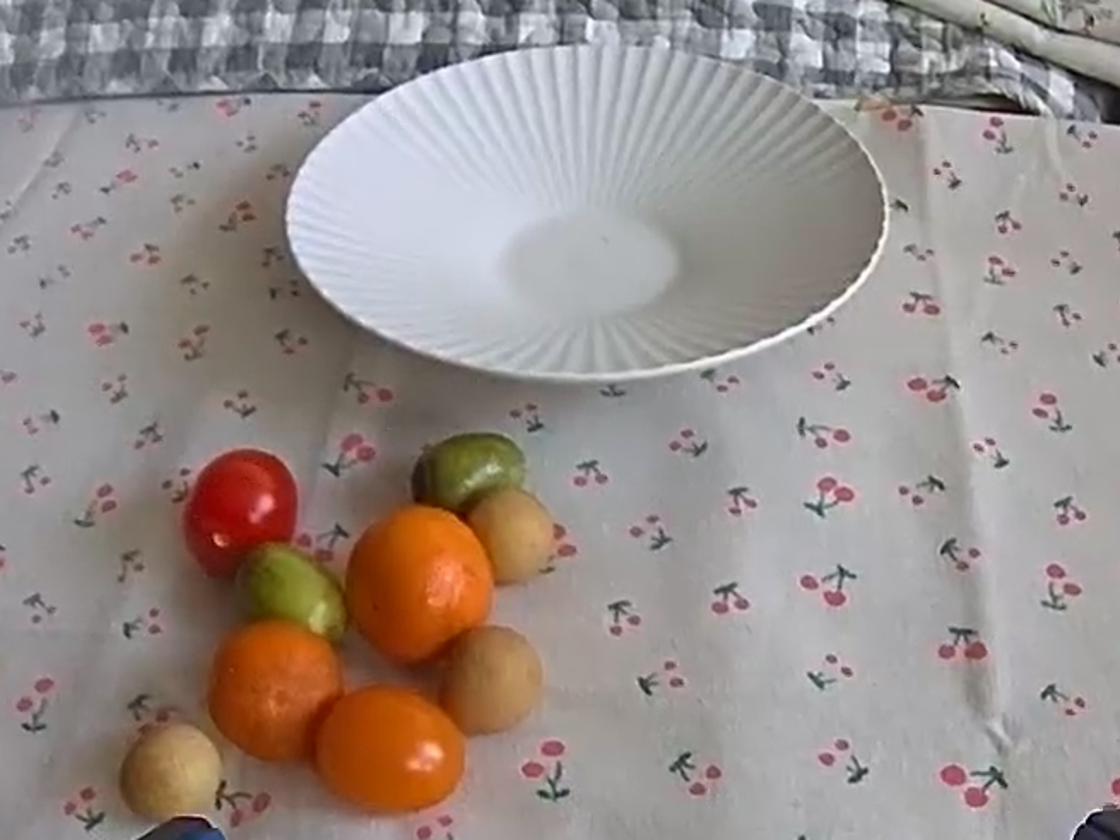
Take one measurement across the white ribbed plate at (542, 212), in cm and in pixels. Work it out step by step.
True size ≈ 21.5 cm
Edges: (290, 241), (883, 187)
Apparent size = √((883 − 290)² + (241 − 187)²) = 595 px
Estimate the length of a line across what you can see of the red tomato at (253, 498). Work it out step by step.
True size ≈ 3.7 cm
Edges: (185, 538), (292, 476)
Apparent size = √((292 − 185)² + (538 − 476)²) = 124 px
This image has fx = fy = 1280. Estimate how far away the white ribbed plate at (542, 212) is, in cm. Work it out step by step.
Depth = focal length × true size / apparent size = 1280 × 21.5 / 595 = 46.3 cm
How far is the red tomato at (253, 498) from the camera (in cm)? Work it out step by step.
Depth = focal length × true size / apparent size = 1280 × 3.7 / 124 = 38.2 cm
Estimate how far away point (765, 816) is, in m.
0.321
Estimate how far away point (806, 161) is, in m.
0.480
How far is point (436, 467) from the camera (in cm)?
38.0
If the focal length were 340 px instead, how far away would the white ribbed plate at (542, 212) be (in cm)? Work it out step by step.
Depth = focal length × true size / apparent size = 340 × 21.5 / 595 = 12.3 cm
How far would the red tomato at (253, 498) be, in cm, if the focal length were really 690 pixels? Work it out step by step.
Depth = focal length × true size / apparent size = 690 × 3.7 / 124 = 20.6 cm
